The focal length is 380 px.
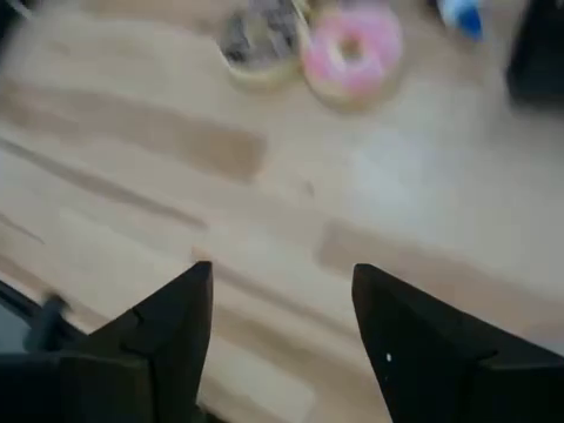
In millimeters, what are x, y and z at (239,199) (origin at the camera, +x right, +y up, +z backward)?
(-39, 11, -341)

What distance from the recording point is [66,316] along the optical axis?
0.356 m

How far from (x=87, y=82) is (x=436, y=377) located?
0.464m

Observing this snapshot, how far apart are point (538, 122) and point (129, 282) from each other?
1.184ft

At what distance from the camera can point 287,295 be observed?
0.312m

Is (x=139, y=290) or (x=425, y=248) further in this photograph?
(x=139, y=290)

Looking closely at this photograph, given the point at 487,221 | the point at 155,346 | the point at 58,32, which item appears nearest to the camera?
the point at 155,346

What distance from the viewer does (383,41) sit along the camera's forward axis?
0.309m

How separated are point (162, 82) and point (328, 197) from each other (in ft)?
0.708

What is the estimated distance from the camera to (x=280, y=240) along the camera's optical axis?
0.324 metres

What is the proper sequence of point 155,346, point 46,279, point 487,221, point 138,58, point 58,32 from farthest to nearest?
point 58,32 > point 138,58 > point 46,279 > point 487,221 > point 155,346

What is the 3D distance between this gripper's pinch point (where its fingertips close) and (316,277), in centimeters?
20.5

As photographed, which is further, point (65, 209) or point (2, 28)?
point (2, 28)

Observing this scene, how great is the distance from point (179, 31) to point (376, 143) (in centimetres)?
24.5

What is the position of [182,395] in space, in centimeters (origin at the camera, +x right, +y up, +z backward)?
(-2.0, -3.7, -7.6)

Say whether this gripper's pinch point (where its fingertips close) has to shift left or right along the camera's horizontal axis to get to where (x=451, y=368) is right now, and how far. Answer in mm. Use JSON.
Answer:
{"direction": "right", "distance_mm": 27}

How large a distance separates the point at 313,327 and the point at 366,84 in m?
0.195

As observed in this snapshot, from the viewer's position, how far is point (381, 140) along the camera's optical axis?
0.322m

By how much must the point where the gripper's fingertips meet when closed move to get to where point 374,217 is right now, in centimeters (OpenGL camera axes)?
(7.1, 1.4, -20.1)

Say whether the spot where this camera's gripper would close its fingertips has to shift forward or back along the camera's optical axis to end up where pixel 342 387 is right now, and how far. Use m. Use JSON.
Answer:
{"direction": "forward", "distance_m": 0.178}

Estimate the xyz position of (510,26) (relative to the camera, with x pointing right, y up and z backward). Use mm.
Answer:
(180, 147, -318)

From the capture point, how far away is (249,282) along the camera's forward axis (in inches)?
12.67

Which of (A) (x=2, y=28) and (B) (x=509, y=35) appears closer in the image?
(B) (x=509, y=35)

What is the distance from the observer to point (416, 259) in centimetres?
29.6

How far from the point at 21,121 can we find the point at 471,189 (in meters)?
0.482

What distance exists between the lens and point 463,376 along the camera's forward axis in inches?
2.48

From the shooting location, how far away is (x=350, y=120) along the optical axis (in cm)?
33.3
